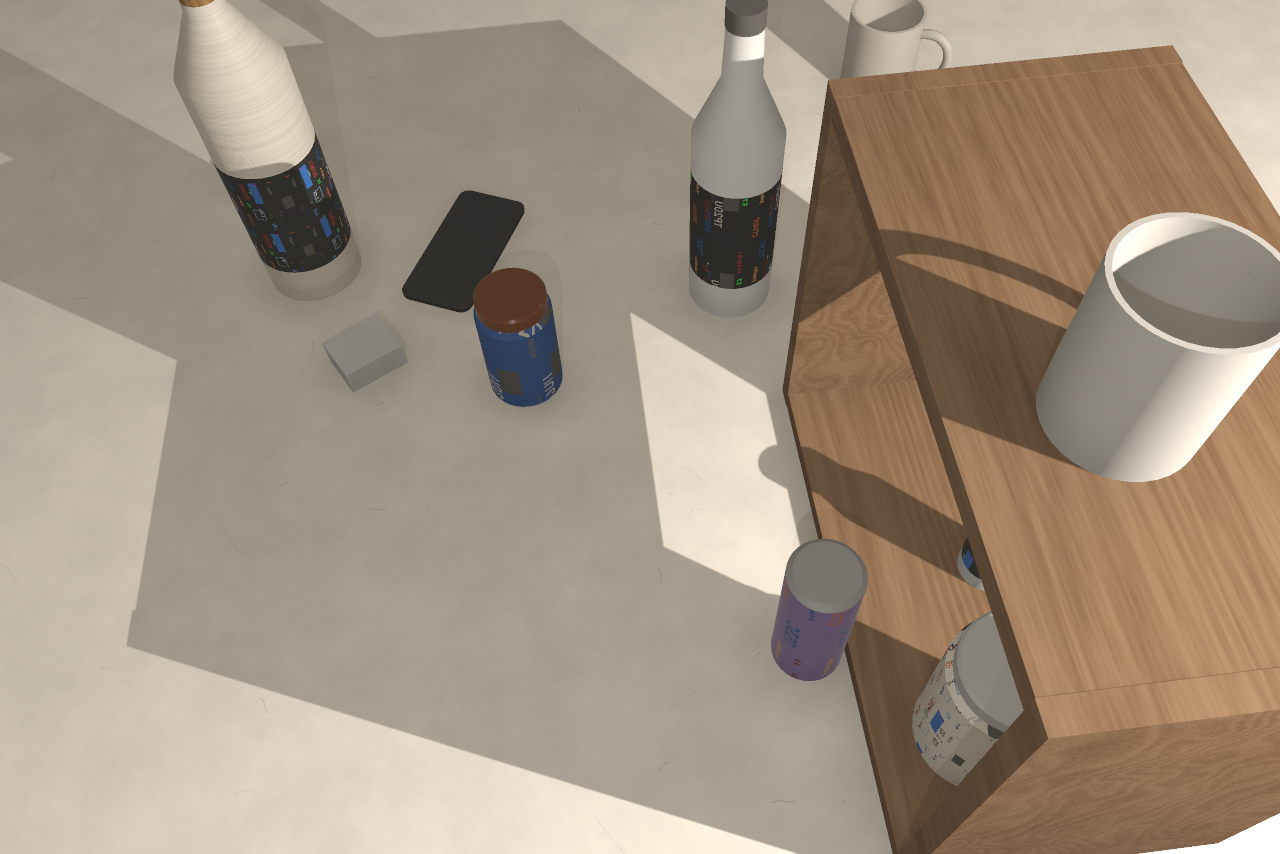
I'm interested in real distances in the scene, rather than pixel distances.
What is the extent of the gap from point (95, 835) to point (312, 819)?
151 mm

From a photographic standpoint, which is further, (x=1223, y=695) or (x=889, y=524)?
(x=889, y=524)

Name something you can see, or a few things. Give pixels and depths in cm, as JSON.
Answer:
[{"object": "mug", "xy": [888, 46], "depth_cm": 104.9}, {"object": "can", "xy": [817, 608], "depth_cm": 65.4}]

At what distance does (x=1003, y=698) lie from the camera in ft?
1.974

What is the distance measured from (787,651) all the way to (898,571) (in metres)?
0.122

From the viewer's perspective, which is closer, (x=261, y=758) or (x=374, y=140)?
(x=261, y=758)

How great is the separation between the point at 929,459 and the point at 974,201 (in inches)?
12.44

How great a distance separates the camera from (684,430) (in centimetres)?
88.8

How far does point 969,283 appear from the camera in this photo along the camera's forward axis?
0.541 meters

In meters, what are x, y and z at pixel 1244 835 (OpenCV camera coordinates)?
(0.408, 0.276, 0.695)

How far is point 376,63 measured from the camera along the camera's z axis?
1.176 meters

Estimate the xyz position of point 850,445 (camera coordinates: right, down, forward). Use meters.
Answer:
(0.175, 0.015, 0.855)

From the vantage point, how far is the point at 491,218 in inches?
40.29

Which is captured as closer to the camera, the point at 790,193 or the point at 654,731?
the point at 654,731

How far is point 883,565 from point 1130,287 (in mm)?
369

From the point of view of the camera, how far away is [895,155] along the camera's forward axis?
1.954ft

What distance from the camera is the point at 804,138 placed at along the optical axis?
3.561 ft

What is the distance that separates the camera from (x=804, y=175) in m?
1.055
